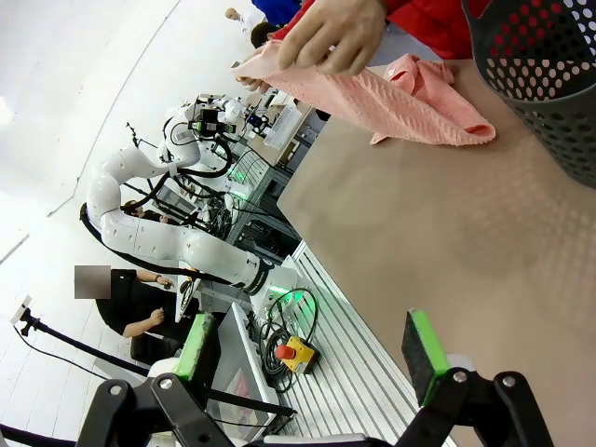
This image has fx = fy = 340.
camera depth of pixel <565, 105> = 20.5 cm.
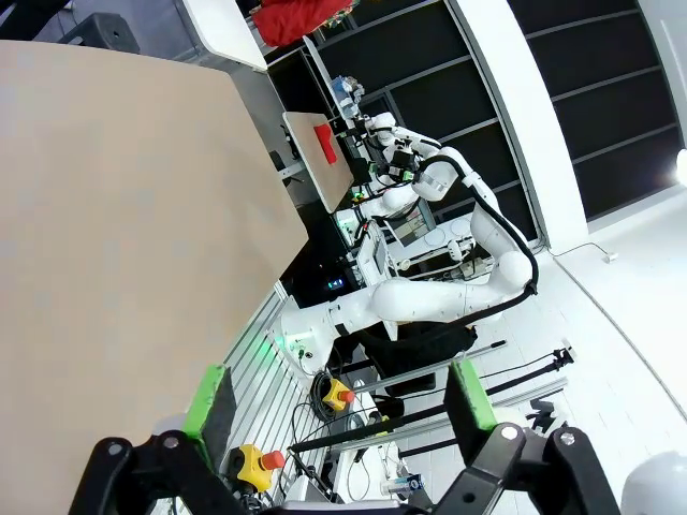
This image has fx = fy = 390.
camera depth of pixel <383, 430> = 78.3 cm.
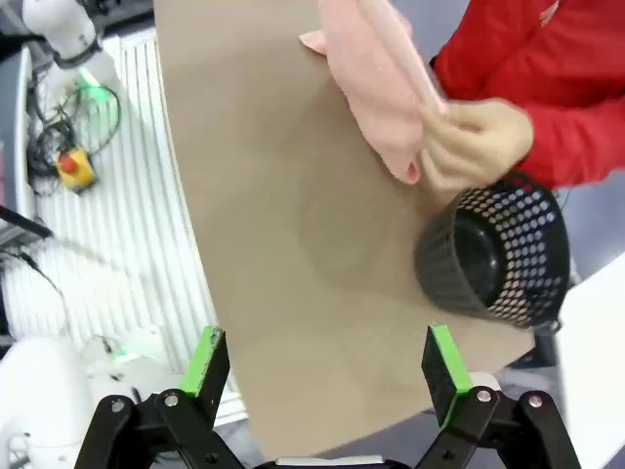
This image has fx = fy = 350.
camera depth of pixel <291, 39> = 71.0 cm.
